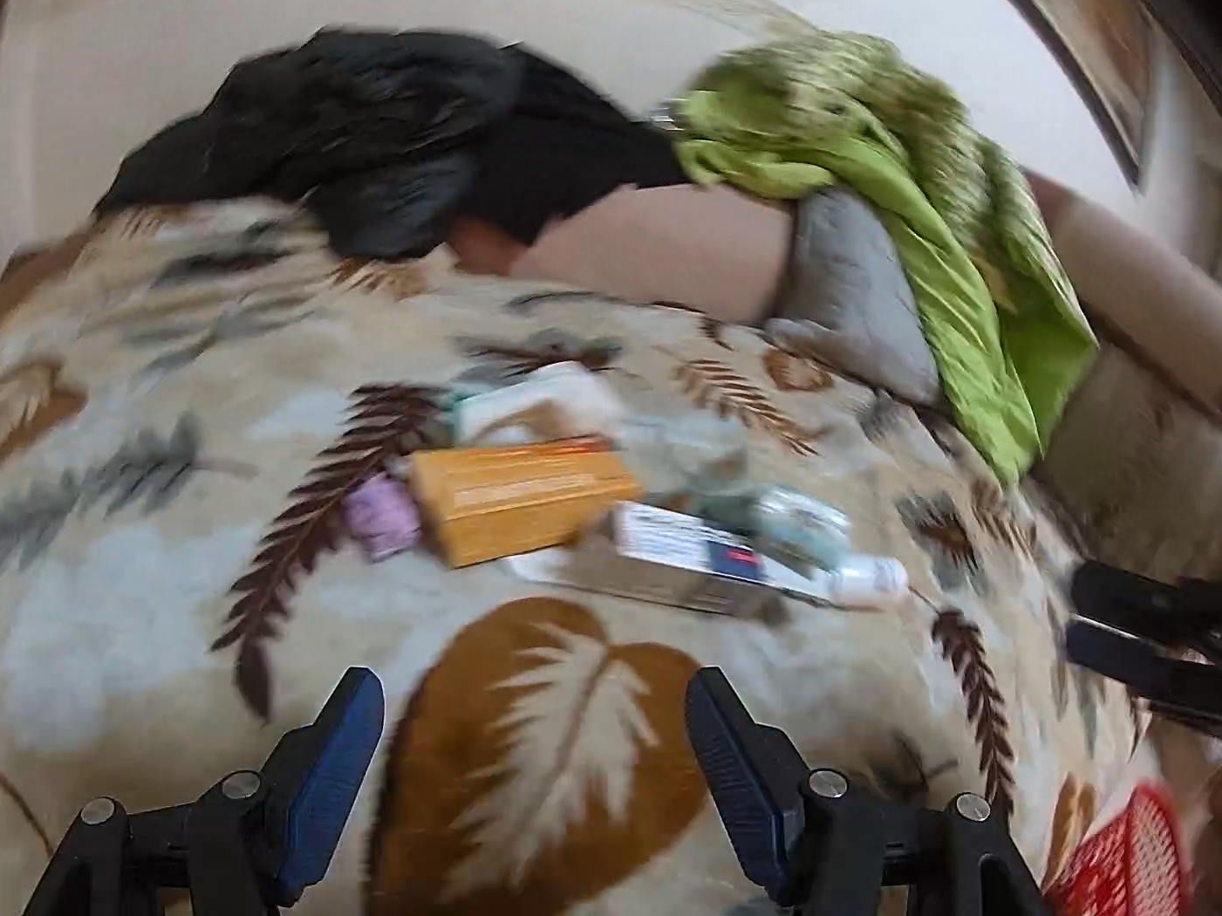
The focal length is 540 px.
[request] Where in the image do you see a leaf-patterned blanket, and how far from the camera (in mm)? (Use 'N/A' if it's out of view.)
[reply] (x=103, y=515), 179 mm
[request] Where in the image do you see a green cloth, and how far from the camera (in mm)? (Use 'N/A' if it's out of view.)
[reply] (x=929, y=181), 538 mm
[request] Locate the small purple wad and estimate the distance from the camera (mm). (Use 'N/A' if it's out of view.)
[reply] (x=382, y=517), 212 mm
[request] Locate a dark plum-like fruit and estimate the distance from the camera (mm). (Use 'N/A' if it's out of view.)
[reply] N/A
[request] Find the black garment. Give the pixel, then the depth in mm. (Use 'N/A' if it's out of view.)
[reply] (x=382, y=138), 435 mm
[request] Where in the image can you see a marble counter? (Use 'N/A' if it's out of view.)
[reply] N/A
